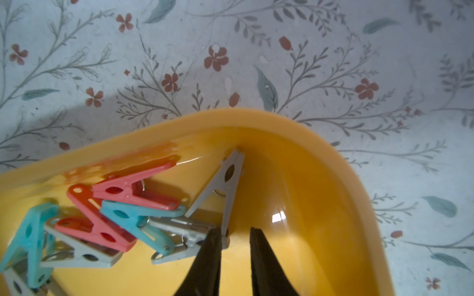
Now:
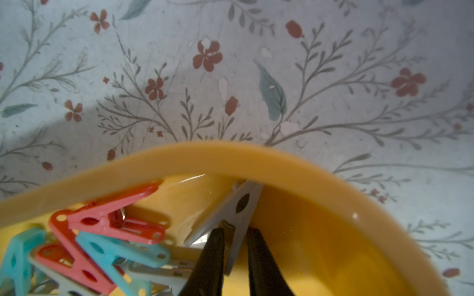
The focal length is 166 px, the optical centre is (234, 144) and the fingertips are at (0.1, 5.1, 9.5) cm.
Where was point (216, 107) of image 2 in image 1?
[221, 100]
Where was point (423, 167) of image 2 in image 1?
[377, 153]
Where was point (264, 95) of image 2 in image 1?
[261, 92]
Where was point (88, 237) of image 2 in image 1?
[110, 205]
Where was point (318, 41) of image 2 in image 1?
[303, 54]
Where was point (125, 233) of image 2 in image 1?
[146, 200]
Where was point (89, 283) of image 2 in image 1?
[108, 243]
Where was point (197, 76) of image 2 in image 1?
[207, 74]
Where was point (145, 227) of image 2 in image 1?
[162, 197]
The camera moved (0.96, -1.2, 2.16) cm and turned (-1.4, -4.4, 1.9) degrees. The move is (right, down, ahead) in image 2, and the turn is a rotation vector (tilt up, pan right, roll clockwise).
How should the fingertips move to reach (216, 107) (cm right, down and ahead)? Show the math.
Same point in image 1: (221, 100)
Lens distortion: small
With the camera's turn undone = (221, 100) rotated by (1.4, 4.4, -1.9) degrees = (232, 96)
Parallax in x = 232 - 216 = 16 px
Pixels from centre = 232 - 234 = -2 px
Depth = (focal length · move right - pixels from centre · move ahead) / parallax = (166 · 0.96 - (-2) · 2.16) / 16 = (159.36 - (-4.32)) / 16 = 163.68 / 16 = 10.2 cm
Right of the camera ≈ -1.1 cm
Down from the camera ≈ -2.1 cm
Offset = (right, down, depth) - fingertips = (-1.1, -2.1, 10.2) - (0.1, 5.1, 9.5) = (-1.2, -7.2, 0.7) cm
Between the fingers? no
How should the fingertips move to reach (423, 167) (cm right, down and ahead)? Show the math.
Same point in image 1: (377, 153)
Lens distortion: small
With the camera's turn undone = (377, 153) rotated by (1.4, 4.4, -1.9) degrees = (401, 144)
Parallax in y = 144 - 167 = -23 px
Pixels from centre = 144 - 144 = 0 px
Depth = (focal length · move down - pixels from centre · move ahead) / parallax = (166 · (-1.2) - 0 · 2.16) / (-23) = (-199.2 - 0) / (-23) = -199.2 / (-23) = 8.7 cm
Right of the camera = (x - centre x) · depth / focal length = (423 - 234) · 8.7 / 166 = 9.9 cm
Down from the camera = (y - centre y) · depth / focal length = (167 - 144) · 8.7 / 166 = 1.2 cm
Offset = (right, down, depth) - fingertips = (9.9, 1.2, 8.7) - (0.1, 5.1, 9.5) = (9.8, -3.9, -0.8) cm
Between the fingers? no
